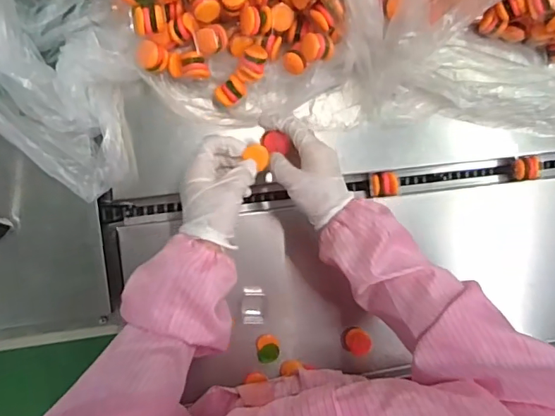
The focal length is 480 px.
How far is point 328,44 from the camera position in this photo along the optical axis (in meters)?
0.537

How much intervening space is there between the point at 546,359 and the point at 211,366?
40.1cm

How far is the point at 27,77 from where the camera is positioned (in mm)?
468

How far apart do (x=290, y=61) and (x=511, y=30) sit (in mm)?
302

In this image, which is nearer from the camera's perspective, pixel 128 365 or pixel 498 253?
pixel 128 365

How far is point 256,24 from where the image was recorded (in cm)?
52.9

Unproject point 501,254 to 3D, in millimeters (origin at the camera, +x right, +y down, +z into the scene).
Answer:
(1067, 224, 2284)

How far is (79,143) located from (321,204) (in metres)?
0.273

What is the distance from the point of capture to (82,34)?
498 mm

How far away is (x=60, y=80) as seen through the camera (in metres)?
0.496

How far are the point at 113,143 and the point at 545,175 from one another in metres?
0.607

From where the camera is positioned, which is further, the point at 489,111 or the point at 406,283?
the point at 489,111

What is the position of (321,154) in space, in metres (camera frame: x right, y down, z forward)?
(0.044, -0.053, 0.475)

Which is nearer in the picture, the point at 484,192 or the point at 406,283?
the point at 406,283

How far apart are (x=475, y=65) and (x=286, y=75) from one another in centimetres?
25.0

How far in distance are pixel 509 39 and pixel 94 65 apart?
0.522 metres

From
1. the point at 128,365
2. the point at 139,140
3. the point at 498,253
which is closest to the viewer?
the point at 128,365

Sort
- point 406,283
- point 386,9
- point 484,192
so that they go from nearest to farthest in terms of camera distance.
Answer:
point 406,283 → point 386,9 → point 484,192

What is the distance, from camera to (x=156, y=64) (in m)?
0.530

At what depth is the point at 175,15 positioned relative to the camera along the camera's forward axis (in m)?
0.540

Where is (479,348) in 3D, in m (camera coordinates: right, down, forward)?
(0.174, 0.121, 0.412)

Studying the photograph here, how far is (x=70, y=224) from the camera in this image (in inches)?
21.43

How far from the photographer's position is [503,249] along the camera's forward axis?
2264 mm
